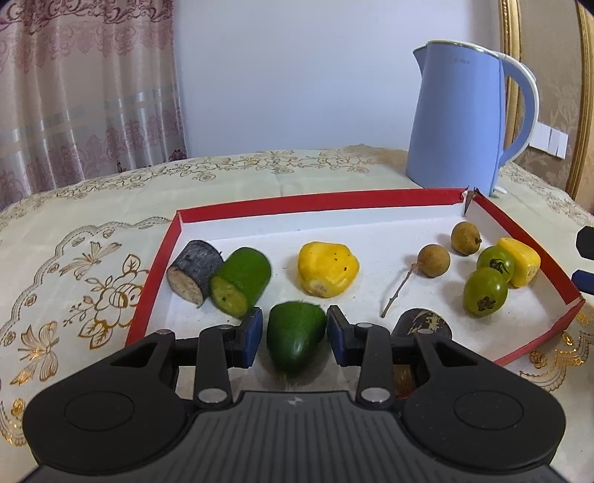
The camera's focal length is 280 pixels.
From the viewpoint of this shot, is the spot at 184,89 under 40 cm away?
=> No.
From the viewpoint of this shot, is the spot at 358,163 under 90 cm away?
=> Yes.
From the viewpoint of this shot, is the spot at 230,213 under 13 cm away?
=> No.
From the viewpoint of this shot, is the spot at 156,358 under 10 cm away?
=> Yes.
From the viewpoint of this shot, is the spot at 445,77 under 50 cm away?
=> Yes.
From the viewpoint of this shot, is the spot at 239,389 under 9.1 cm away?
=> No.
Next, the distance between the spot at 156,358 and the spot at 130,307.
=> Best guess: 13.7 cm.
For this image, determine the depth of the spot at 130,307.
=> 18.4 cm, roughly.
